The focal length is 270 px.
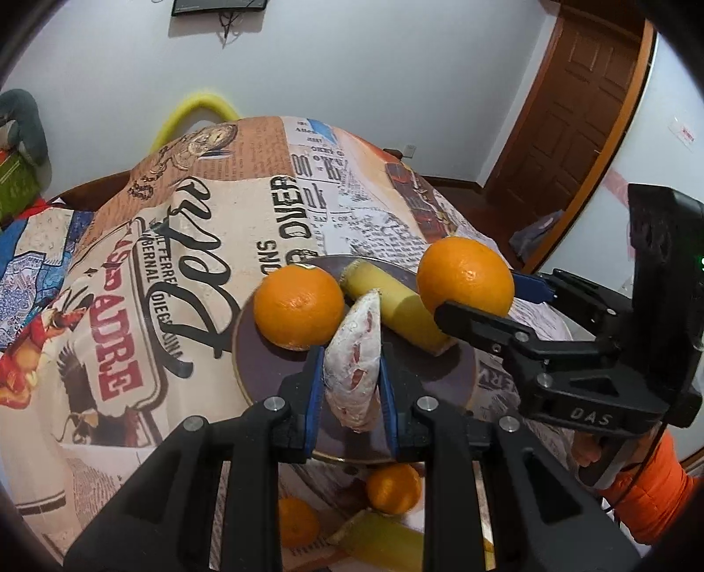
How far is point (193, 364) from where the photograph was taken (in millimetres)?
161

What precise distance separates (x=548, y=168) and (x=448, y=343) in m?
2.021

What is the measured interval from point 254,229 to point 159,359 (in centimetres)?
18.8

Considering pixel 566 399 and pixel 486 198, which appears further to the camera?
pixel 486 198

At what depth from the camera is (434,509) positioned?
4.0 centimetres

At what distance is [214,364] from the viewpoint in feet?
0.553

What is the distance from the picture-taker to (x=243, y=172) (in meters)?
0.347

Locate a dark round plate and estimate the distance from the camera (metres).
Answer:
[251, 352], 0.180 metres

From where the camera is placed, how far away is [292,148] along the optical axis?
41.5cm

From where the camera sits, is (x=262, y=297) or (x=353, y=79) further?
(x=353, y=79)

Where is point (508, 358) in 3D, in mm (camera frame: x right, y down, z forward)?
(68, 33, 101)

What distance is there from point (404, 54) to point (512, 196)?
1349 mm

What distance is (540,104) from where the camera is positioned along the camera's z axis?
1.301 m

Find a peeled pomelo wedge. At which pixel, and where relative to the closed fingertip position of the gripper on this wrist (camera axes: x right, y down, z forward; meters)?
(354, 365), offset (0.001, -0.004, -0.031)

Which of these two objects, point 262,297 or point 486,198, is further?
point 486,198

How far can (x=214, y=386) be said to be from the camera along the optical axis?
157mm

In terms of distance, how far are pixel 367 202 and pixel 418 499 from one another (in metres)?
0.380

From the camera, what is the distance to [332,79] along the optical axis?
1.044 meters

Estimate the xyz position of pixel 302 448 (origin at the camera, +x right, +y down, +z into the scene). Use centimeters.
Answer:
(-1.4, 4.5, 6.4)
